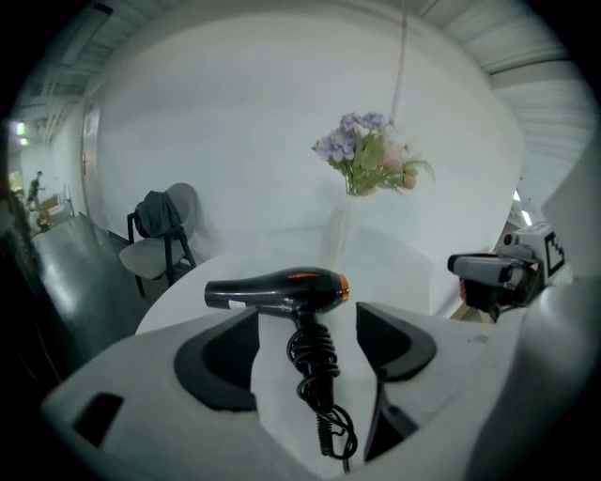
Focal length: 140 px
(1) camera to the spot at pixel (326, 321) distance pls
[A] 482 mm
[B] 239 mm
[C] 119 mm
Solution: [B] 239 mm
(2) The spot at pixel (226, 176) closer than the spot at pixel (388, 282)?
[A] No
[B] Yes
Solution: [A] No
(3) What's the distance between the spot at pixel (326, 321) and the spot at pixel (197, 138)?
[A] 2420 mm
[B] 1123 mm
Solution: [B] 1123 mm
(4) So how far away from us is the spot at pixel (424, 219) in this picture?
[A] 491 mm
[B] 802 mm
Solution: [B] 802 mm
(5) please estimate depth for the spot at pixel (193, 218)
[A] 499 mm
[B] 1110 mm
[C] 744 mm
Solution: [C] 744 mm
